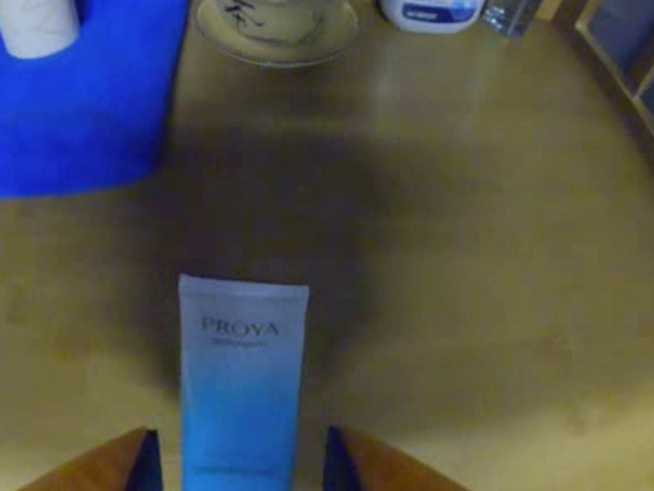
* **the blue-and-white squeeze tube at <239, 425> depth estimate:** 131 mm.
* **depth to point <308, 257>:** 206 mm.
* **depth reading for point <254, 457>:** 131 mm.
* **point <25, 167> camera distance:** 200 mm.
